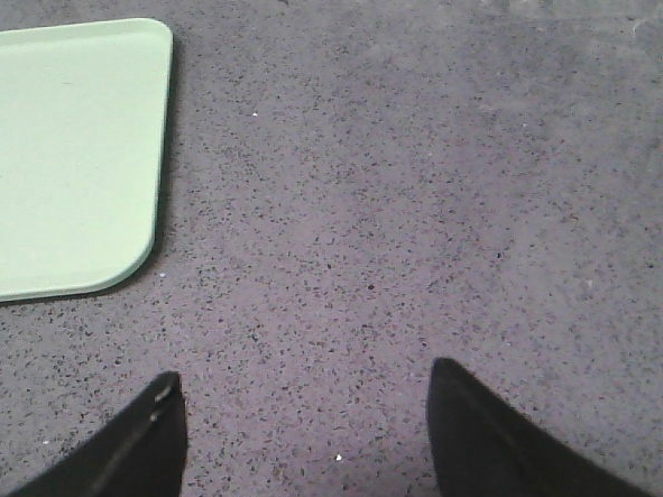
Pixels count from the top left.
For a student exercise: find the displacement, in the gripper frame, from the fingertips to the light-green tray at x=55, y=109.
0.185 m left, 0.029 m up, 0.320 m forward
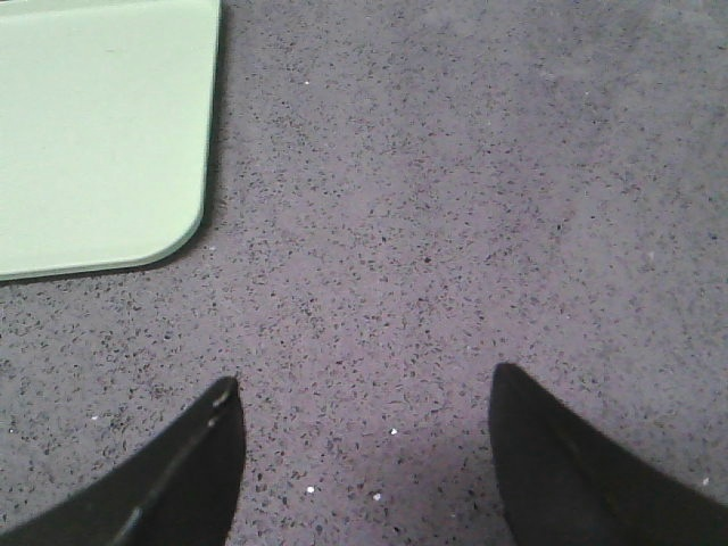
For a student exercise: find the displacement, in the gripper frame, from the fingertips to the light-green tray at x=107, y=80.
0.182 m left, 0.050 m up, 0.315 m forward
